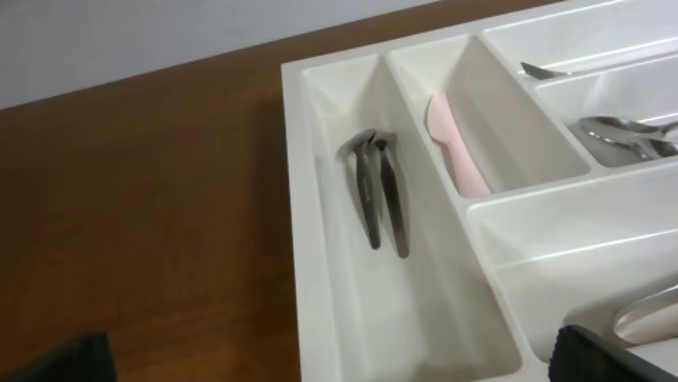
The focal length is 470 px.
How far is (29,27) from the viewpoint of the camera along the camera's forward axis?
0.536 metres

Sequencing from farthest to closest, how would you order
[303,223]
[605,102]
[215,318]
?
1. [605,102]
2. [215,318]
3. [303,223]

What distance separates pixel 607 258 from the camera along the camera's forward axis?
27.0 centimetres

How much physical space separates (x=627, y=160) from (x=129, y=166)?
1.345ft

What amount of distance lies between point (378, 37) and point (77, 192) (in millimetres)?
357

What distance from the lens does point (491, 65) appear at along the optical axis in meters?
0.376

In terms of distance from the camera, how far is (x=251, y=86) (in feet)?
1.671

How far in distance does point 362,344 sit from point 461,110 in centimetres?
23.2

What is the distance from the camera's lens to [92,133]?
495 millimetres

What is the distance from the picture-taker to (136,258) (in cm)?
34.1

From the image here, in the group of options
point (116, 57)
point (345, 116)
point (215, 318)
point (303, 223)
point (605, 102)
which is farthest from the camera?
point (116, 57)

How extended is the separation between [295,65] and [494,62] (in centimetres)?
17.1

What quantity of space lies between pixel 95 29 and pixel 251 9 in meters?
0.187

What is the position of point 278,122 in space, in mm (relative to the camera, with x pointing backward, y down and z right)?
(-445, -66, -58)

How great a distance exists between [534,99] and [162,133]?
1.141 feet

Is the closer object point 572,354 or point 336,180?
point 572,354

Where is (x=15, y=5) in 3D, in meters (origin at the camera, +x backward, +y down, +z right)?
(-0.519, -0.212, -0.368)

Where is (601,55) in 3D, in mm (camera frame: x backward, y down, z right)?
(-423, -125, 241)

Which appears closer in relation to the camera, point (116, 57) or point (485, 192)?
point (485, 192)

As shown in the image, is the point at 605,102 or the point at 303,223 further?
the point at 605,102

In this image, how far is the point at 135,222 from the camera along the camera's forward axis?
0.372m

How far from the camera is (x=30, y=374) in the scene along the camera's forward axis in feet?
0.236

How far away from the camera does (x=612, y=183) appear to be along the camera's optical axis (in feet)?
0.840
